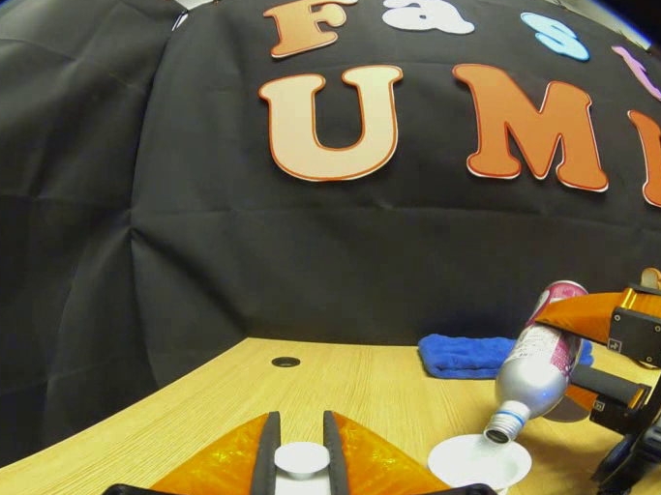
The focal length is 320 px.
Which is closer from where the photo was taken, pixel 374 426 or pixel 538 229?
pixel 374 426

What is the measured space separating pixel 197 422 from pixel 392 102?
2.476ft

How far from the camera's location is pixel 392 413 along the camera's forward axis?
361 millimetres

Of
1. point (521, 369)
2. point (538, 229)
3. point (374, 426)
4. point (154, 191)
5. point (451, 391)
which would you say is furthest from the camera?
point (154, 191)

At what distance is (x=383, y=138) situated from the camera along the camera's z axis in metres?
0.624

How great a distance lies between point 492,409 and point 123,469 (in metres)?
0.474

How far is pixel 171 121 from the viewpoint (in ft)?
2.174

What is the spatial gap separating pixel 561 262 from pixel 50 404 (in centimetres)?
111.8

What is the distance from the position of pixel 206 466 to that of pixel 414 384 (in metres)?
0.460

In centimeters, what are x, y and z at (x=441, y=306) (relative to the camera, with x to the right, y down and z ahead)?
(24.8, 14.1, 64.0)

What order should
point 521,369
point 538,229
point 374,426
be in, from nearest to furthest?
1. point 521,369
2. point 374,426
3. point 538,229

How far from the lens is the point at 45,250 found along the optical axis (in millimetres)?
392

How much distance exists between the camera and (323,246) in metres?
0.667

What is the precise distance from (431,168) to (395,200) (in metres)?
0.113

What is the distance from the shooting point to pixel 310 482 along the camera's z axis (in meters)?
0.077

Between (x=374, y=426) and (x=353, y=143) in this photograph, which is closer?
(x=374, y=426)

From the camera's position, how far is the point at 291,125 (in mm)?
652

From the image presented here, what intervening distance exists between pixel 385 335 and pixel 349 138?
504 millimetres

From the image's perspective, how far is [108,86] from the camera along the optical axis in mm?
504

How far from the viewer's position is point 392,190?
635 millimetres

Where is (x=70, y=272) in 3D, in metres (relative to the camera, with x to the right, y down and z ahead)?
(-0.506, 0.036, 0.448)

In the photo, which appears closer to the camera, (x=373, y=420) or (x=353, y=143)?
(x=373, y=420)

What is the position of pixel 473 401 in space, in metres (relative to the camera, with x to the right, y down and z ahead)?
(0.224, 0.250, 0.374)
